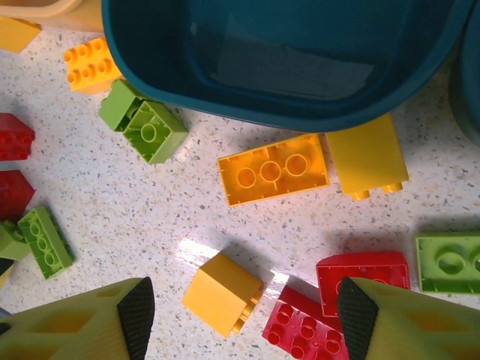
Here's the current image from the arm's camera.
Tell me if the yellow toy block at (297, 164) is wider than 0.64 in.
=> Yep
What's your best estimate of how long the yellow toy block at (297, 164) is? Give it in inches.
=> 2.5 in
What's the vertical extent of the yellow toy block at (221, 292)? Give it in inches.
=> 1.2 in
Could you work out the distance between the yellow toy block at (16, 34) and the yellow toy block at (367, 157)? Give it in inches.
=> 12.0 in
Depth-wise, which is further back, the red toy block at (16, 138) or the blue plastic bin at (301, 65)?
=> The red toy block
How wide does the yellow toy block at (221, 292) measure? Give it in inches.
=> 1.7 in
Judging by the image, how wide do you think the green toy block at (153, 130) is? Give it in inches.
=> 1.5 in
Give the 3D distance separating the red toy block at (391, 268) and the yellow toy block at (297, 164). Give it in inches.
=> 3.0 in
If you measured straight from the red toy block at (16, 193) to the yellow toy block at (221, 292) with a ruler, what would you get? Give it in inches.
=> 9.0 in
